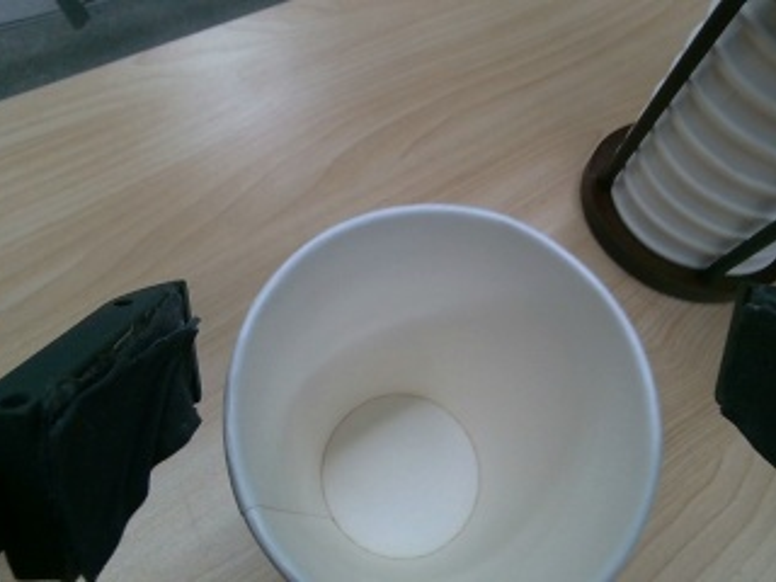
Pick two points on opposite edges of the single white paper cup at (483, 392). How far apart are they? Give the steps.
Real span ≈ 8.3 cm
Edges: (226, 392), (655, 392)
Span in the image = 655 − 226 = 429 px
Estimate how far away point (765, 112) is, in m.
0.172
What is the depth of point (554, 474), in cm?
13.6
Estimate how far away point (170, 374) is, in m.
0.081
